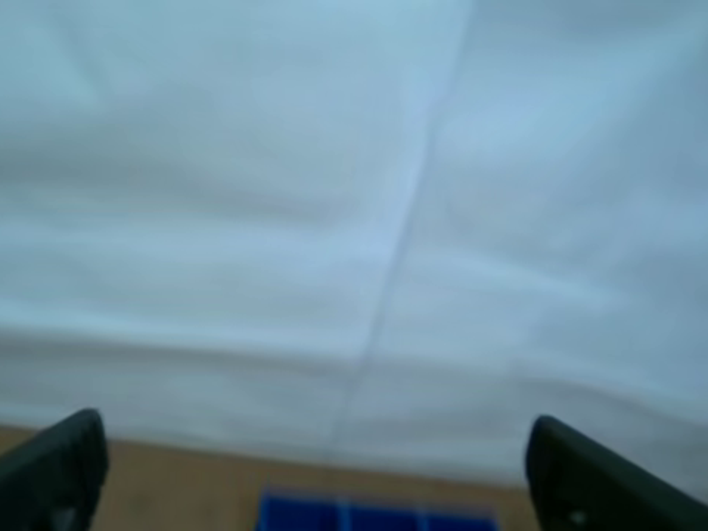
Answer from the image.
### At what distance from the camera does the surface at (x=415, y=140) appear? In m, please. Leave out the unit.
0.498

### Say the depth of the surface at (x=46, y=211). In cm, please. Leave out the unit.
48.4

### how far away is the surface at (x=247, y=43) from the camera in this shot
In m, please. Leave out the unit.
0.431

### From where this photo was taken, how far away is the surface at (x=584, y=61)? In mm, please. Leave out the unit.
486

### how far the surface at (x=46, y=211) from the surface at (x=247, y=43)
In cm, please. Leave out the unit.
28.0

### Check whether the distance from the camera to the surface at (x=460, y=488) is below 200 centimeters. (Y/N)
Y.

